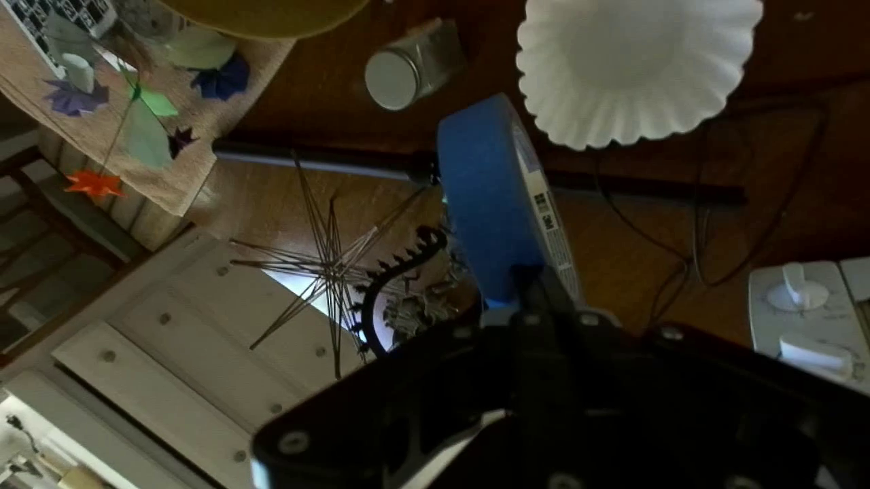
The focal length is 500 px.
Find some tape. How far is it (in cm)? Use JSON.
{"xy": [484, 197], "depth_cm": 16.6}
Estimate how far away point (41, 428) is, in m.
1.332
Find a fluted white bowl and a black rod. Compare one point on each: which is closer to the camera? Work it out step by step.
Fluted white bowl: at (631, 62), depth: about 39.4 cm
Black rod: at (327, 159), depth: about 53.3 cm
Depths: 39.4 < 53.3
Answer: fluted white bowl
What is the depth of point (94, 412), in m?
1.327
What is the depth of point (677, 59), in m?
0.378
